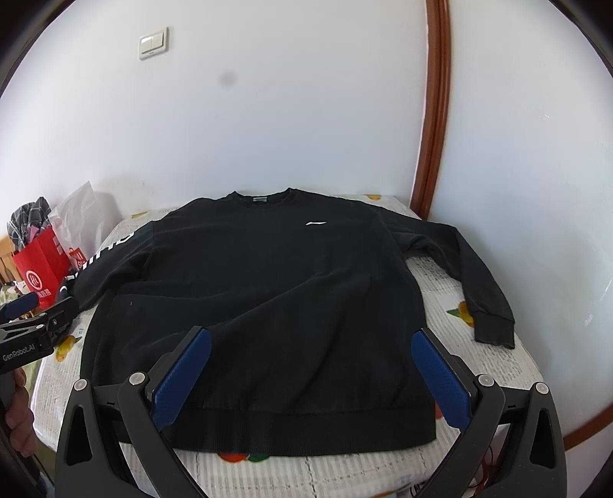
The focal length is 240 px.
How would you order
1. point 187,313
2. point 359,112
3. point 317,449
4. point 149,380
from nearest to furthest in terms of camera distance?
point 149,380 → point 317,449 → point 187,313 → point 359,112

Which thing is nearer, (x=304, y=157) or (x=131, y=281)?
(x=131, y=281)

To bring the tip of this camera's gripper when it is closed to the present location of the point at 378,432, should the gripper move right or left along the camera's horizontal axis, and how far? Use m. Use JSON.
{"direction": "right", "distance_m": 0.062}

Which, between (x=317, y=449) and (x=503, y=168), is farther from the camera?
(x=503, y=168)

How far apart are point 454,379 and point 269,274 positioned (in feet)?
1.014

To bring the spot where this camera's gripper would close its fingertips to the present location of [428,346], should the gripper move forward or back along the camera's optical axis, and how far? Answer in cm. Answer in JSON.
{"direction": "back", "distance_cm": 3.7}

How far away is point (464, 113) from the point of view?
0.425 m

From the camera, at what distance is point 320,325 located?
269 millimetres

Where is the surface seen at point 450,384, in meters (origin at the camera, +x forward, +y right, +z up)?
(0.069, 0.053, -0.048)

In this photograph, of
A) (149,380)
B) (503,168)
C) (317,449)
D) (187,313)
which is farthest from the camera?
(503,168)

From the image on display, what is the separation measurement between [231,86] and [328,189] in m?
0.397

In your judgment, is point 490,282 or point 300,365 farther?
point 490,282

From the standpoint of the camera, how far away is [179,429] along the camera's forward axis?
155mm

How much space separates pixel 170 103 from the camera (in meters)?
0.411

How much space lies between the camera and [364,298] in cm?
30.6

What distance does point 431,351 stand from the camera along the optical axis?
89 mm

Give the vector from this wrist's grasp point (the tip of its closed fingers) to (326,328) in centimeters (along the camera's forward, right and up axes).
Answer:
(13.7, 1.6, -4.5)

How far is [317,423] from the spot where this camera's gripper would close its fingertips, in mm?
130

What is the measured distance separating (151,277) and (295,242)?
267 mm

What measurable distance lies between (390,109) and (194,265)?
60.9 cm

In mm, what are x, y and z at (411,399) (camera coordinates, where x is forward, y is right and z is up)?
(194, 101, -143)

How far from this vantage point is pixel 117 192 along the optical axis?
1.669 ft

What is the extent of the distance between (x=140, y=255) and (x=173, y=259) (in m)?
0.074

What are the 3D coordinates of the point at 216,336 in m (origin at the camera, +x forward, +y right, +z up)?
(0.246, -0.110, -0.089)

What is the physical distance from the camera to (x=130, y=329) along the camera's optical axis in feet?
0.813

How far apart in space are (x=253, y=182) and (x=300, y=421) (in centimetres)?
57.6

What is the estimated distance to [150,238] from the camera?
41.4 cm
